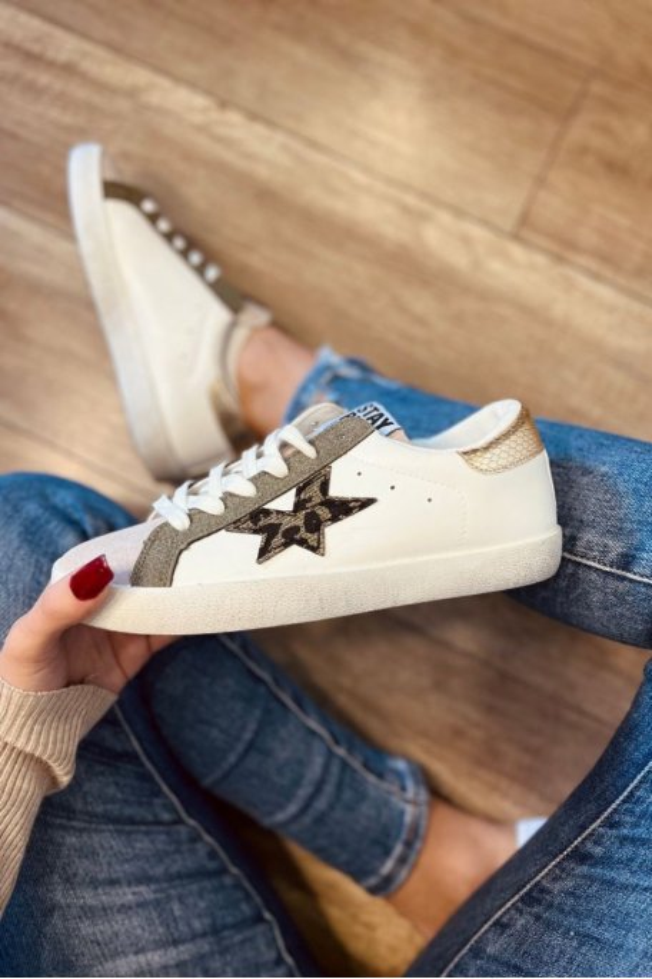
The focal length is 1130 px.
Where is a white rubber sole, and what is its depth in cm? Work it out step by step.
Position in the image: (325, 592)
Opposite edges: (89, 622), (556, 562)
Size in the image = sqrt((556 - 89)**2 + (622 - 562)**2) = 471 px
True size ~ 24.5 cm
Depth = focal length * true size / size in the image = 1130 * 24.5 / 471 = 58.8 cm
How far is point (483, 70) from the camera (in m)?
0.816
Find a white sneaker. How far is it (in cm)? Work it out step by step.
Position in the image: (336, 525)
Opposite edges: (53, 576), (551, 482)
Size in the image = sqrt((551 - 53)**2 + (576 - 482)**2) = 507 px
True size ~ 26.0 cm
Depth = focal length * true size / size in the image = 1130 * 26.0 / 507 = 57.9 cm
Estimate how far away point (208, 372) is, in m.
0.787
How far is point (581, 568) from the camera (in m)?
0.613
